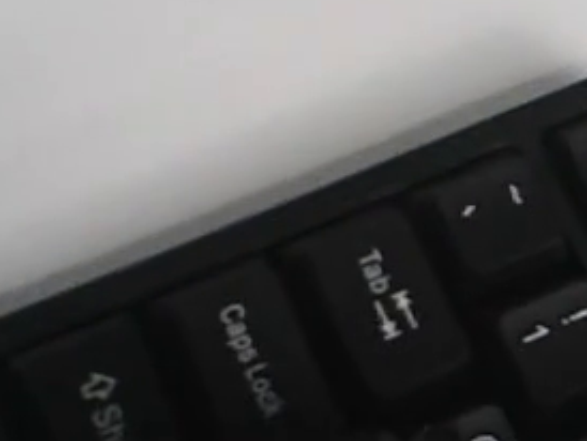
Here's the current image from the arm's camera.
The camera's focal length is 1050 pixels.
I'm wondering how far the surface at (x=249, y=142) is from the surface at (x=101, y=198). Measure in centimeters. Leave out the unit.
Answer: 2.4
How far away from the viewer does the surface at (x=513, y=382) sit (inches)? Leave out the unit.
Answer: 5.2
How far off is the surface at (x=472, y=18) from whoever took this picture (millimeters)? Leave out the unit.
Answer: 173
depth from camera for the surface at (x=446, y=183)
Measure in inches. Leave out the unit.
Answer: 5.6
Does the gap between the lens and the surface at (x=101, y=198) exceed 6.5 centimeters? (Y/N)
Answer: Y
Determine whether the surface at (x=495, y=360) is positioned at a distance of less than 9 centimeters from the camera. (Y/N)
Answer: N
